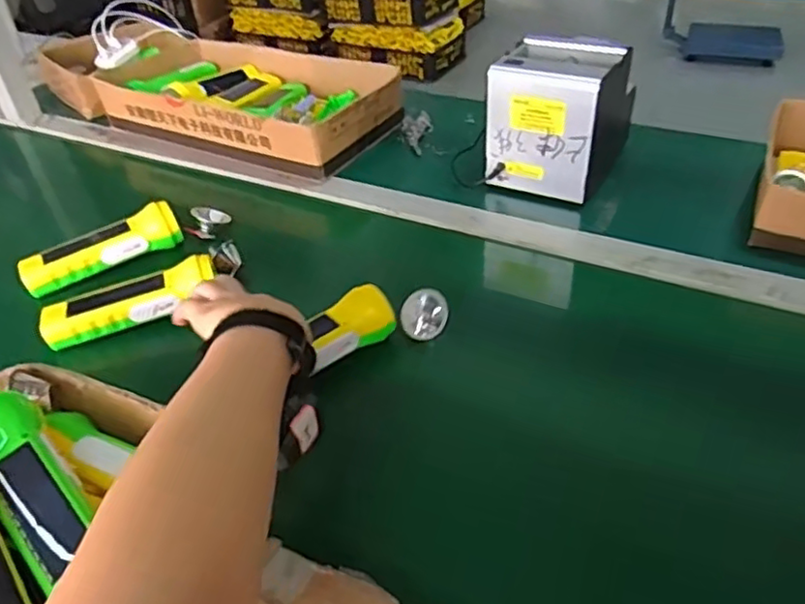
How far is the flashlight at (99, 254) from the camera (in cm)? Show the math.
Endpoints: (23, 286), (176, 218)
Actual size ≈ 18.1 cm
Size in pixels = √((176 - 23)² + (286 - 218)²) = 167 px
Focal length ≈ 640 px
Distance = focal length · actual size / size in pixels = 640 · 18.1 / 167 = 69.4 cm
